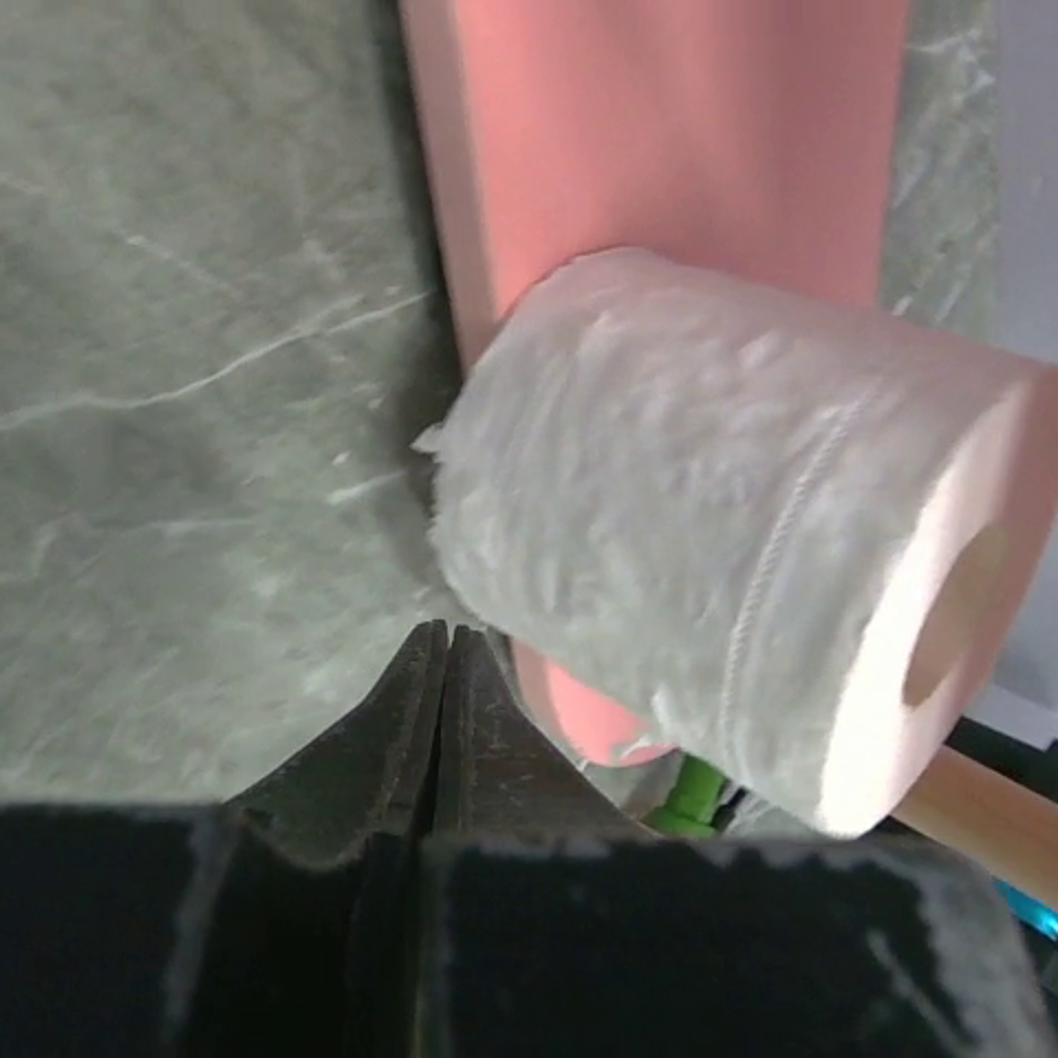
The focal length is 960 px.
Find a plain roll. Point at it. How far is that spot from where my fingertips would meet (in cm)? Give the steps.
Where the fingertips would meet: at (454, 647), depth ≈ 14.9 cm
Plain roll: at (752, 468), depth ≈ 17.0 cm
Ahead = object depth − fingertip depth = 17.0 − 14.9 = 2.1 cm
Right of the fingertips ≈ 5.2 cm
Down from the fingertips ≈ -2.9 cm
Straight-line distance = √(ahead² + right² + down²) = √(2.1² + 5.2² + (-2.9)²) = 6.3 cm
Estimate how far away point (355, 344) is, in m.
0.224
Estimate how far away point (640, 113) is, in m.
0.220
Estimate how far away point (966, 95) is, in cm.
39.9
